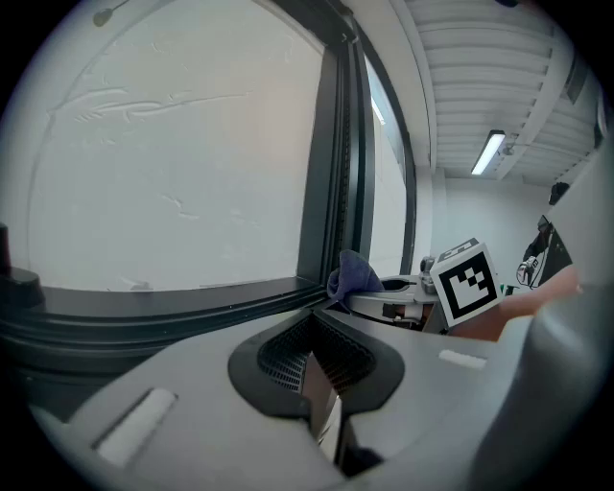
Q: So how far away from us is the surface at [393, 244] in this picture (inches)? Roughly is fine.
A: 41 in, roughly.
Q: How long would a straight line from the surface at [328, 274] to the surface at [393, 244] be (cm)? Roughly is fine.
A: Around 104 cm.
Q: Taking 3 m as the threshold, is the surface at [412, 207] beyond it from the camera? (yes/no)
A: No.
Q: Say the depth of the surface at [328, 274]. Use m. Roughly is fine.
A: 0.23 m, roughly.
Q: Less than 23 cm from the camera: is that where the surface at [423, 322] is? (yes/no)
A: Yes.
